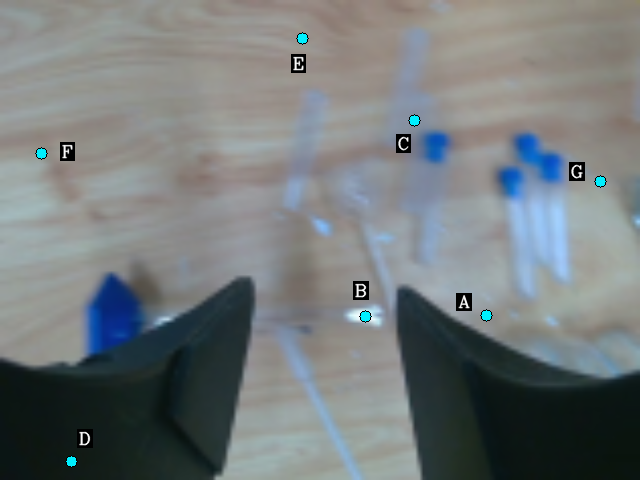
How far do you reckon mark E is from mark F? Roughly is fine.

around 7 inches

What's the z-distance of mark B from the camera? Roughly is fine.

around 10 inches

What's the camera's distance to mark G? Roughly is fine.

around 10 inches

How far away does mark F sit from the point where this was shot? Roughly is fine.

around 10 inches

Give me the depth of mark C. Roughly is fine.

around 10 inches

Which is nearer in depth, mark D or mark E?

mark D

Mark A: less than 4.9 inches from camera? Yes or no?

no

